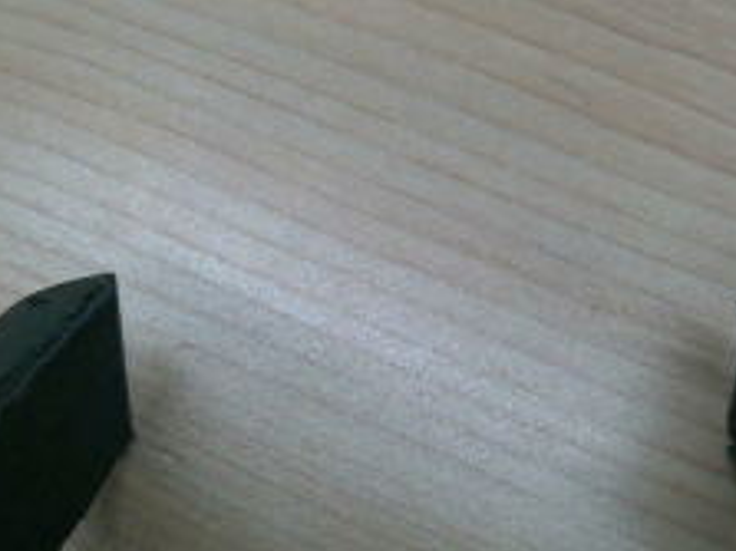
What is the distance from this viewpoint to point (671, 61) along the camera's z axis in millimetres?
118

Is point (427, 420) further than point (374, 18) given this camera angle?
No

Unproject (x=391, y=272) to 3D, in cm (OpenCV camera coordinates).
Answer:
(0.3, -0.1, 10.7)

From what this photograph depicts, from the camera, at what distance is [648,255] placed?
10.8 cm

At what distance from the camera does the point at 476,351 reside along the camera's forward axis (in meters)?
0.103

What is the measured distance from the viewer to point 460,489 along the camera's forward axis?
98mm

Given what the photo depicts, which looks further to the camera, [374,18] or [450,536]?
[374,18]

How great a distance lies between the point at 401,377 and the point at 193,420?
3.0cm

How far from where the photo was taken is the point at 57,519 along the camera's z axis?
0.233ft

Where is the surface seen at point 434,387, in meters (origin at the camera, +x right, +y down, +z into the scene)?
(0.009, 0.016, 0.102)

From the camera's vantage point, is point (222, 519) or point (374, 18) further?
point (374, 18)

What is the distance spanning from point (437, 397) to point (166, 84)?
0.221ft

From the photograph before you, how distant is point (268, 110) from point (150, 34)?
0.026m

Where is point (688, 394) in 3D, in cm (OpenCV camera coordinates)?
(4.5, 1.7, 10.1)

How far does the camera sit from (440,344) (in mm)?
104

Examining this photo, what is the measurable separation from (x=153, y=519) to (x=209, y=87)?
0.067m

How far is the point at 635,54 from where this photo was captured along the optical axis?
119mm

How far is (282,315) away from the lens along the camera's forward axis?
0.347 feet

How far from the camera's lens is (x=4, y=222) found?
111mm
